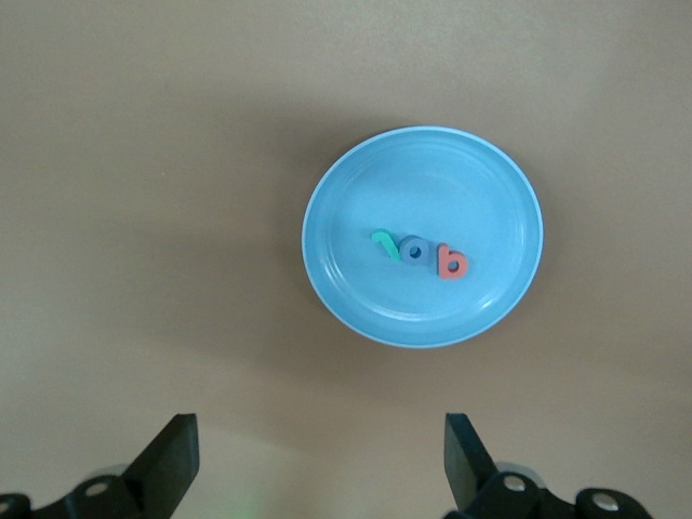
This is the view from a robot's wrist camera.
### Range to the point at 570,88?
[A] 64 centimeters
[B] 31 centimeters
B

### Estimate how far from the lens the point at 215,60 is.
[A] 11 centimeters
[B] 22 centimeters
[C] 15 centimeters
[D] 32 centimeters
D

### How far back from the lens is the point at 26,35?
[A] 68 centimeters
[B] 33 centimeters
B

